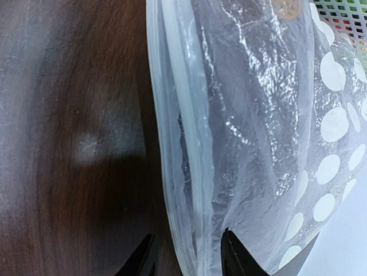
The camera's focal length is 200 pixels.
I'm trying to figure out if the zipper at <193, 144> or point <273, 155> is closer to the camera. Which? the zipper at <193, 144>
From where this photo was taken, how far away is point <114, 209>? Round it. 4 inches
camera to point <231, 156> distance pls
Round it. 5 inches
Find the distance between point <214, 178> and the camera. Round it. 5 inches
